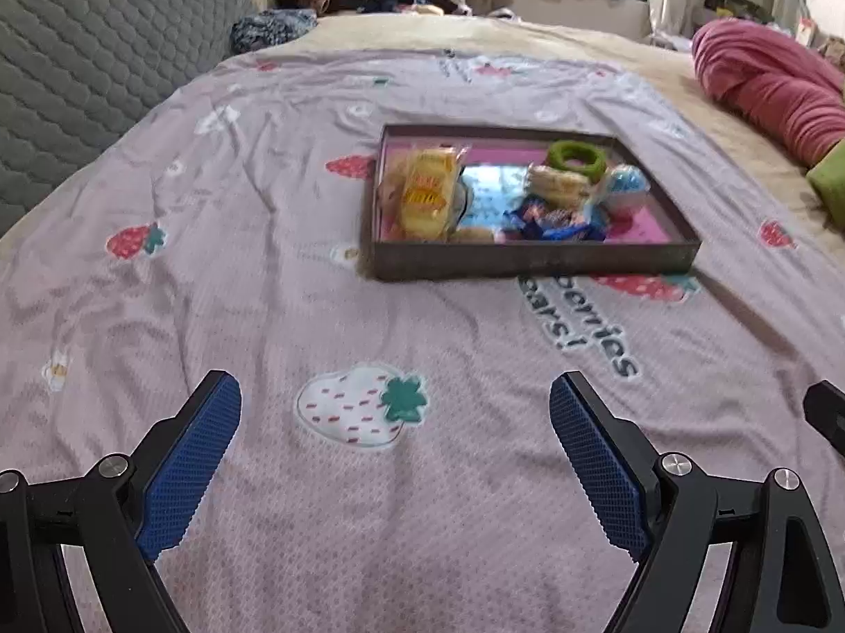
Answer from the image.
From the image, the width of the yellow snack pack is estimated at 4.1 centimetres.
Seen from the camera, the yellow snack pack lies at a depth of 35.6 centimetres.
